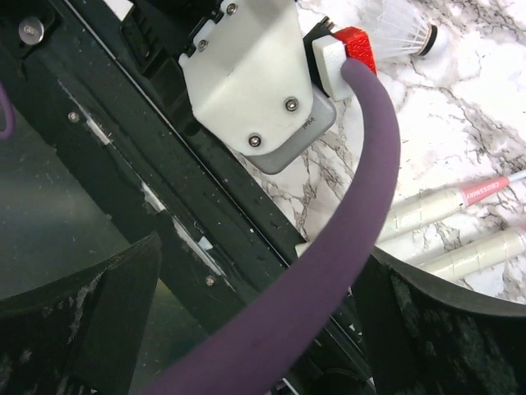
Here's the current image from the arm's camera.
If I tell someone standing where the camera is to look left of the shuttlecock to find the long white cylindrical tube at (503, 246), is that correct advice?
Answer:
no
To pan the camera from the shuttlecock toward the long white cylindrical tube, which way should it not turn, left or right?
Answer:
left
